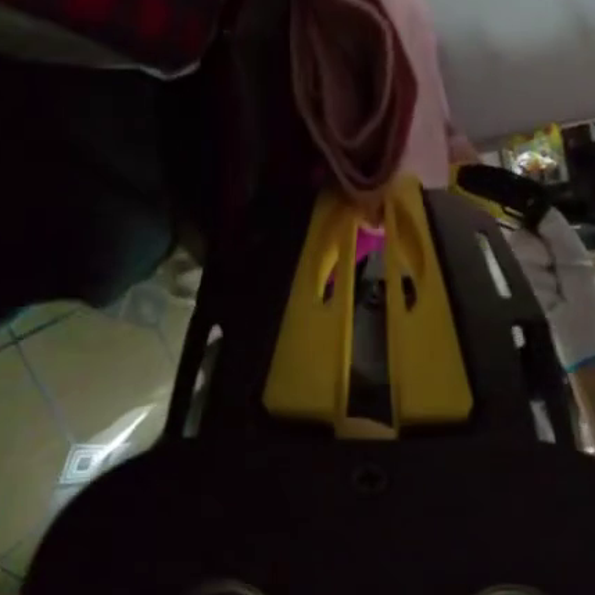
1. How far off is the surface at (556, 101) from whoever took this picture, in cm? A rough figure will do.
117
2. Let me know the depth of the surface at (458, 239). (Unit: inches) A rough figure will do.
3
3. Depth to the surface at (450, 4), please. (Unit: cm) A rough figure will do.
120
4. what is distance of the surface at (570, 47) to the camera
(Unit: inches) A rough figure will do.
41
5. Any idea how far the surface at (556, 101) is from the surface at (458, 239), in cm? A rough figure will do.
163
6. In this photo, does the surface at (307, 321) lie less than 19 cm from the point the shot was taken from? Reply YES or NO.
YES.
